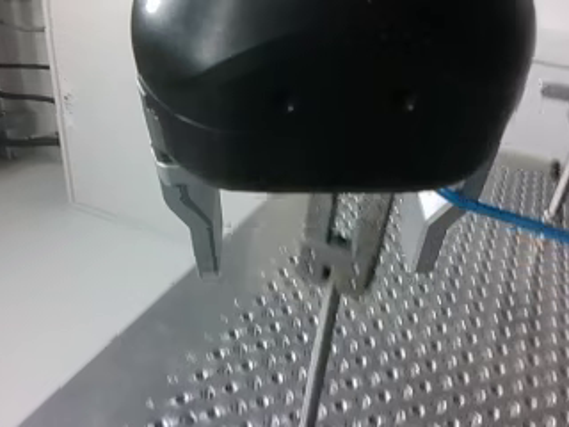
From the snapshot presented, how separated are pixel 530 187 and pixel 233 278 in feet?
1.220

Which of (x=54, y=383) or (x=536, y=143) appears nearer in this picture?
(x=536, y=143)

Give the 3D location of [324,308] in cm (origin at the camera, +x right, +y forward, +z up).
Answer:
(1.8, 23.9, -4.2)

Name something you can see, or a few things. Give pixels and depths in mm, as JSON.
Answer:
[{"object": "post", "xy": [320, 356], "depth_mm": 253}]

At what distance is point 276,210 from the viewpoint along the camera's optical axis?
497mm

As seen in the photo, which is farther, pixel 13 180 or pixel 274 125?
pixel 13 180

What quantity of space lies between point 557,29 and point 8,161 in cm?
181.1

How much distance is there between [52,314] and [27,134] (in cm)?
90.3

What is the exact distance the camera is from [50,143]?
1.902 m

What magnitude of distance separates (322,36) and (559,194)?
1.748 ft

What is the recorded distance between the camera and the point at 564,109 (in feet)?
3.382

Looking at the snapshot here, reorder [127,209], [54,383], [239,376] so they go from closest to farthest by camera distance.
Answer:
[239,376], [54,383], [127,209]

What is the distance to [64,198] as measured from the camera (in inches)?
71.28

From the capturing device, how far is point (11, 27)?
1.790m

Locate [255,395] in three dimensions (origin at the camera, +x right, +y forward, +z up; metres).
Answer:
(-0.017, 0.308, -0.105)

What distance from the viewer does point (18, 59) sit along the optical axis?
1.872 metres

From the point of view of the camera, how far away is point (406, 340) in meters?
0.365

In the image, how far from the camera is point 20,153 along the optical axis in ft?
6.682
